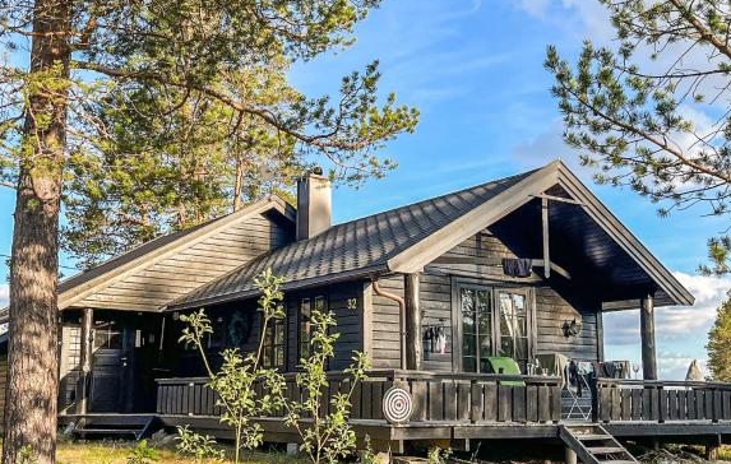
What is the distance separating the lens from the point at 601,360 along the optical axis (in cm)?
1966

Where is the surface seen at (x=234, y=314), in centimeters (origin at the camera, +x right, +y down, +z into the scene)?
(-285, 178, 1931)

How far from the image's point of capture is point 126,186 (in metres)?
11.1

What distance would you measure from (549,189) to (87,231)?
20.9 m

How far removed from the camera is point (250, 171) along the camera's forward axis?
34.7 meters

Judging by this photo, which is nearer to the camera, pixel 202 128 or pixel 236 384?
pixel 236 384

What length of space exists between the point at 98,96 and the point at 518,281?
9.92 metres

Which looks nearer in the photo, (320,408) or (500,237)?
(320,408)

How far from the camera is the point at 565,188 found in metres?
16.6

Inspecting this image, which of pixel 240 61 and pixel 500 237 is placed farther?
pixel 500 237

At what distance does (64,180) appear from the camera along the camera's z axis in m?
11.2

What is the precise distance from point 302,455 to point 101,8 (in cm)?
743

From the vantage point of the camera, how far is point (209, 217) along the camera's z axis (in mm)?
34469

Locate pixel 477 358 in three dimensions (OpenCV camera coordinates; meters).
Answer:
(2.18, 2.47, 17.26)

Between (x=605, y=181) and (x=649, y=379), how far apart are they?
23.6 ft

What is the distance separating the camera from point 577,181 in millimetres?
16627

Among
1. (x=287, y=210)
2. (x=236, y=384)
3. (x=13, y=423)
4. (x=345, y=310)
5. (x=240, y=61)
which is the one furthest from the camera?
(x=287, y=210)

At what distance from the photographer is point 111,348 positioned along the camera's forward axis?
68.7 ft

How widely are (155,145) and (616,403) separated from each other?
8.66 metres

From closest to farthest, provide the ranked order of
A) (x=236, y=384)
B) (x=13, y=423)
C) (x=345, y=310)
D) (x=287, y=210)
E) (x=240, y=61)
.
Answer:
(x=236, y=384) → (x=13, y=423) → (x=240, y=61) → (x=345, y=310) → (x=287, y=210)

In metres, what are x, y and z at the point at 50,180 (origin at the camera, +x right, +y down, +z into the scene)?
(-3.86, -0.63, 10.96)

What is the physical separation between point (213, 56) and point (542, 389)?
7.19 m

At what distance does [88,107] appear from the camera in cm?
1182
